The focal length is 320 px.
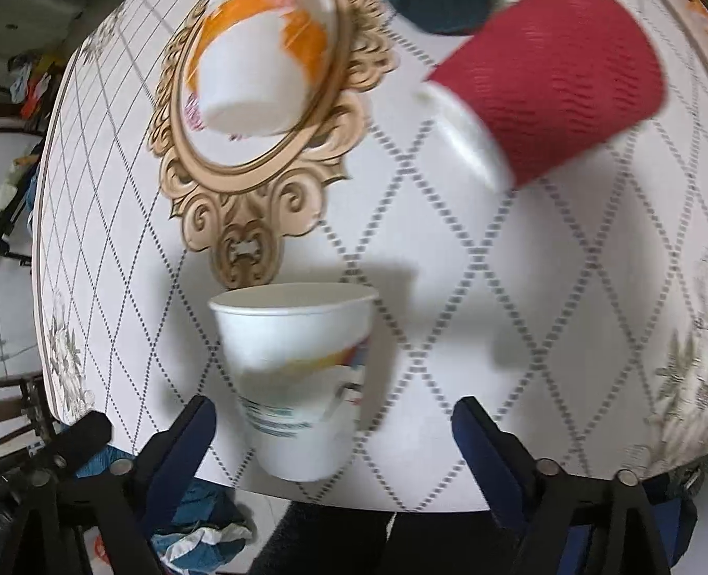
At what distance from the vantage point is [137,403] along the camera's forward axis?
9.88 inches

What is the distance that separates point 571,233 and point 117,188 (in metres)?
0.383

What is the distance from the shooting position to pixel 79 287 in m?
0.277

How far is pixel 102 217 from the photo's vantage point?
25.8 centimetres

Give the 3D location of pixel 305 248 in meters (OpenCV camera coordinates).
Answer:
(-0.030, -0.024, 0.195)

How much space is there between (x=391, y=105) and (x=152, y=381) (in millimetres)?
296

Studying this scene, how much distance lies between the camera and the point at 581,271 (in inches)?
5.93

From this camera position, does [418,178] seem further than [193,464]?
Yes

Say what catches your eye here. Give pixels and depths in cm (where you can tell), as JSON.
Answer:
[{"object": "white paper cup", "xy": [299, 374]}, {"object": "worktop", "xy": [466, 281], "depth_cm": 17.0}]

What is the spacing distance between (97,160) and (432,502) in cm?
47.4

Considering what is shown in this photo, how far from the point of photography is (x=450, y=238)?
0.564ft

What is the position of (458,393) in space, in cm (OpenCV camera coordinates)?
(6.2, 6.1, 17.2)

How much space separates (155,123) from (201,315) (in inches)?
7.68

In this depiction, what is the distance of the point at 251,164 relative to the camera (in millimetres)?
203

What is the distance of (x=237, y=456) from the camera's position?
21.8cm

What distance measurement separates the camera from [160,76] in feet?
0.760

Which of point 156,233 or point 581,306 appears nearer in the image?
point 581,306

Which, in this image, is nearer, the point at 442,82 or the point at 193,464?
the point at 193,464
